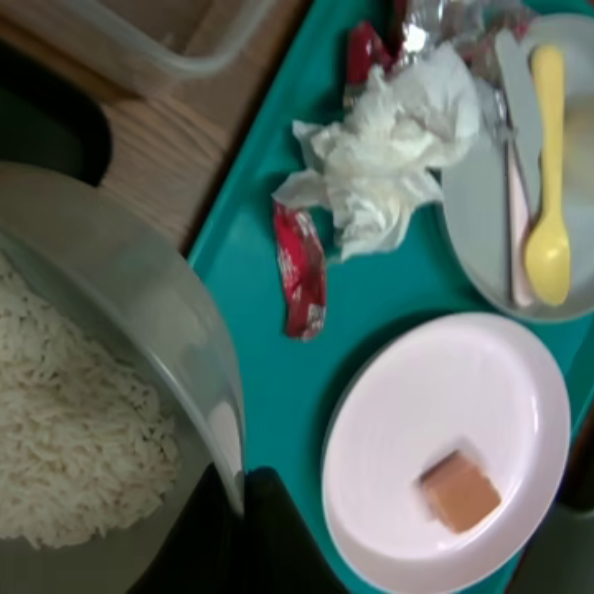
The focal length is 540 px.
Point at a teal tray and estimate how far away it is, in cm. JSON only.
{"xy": [401, 287], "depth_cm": 33.0}
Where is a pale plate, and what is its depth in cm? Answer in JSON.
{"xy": [461, 388], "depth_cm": 35.0}
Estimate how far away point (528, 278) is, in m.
0.337
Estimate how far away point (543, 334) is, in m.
0.369
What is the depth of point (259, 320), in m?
0.306
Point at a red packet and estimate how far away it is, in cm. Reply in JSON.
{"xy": [299, 249], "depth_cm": 29.3}
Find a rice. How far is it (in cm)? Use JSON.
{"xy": [5, 413], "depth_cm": 12.7}
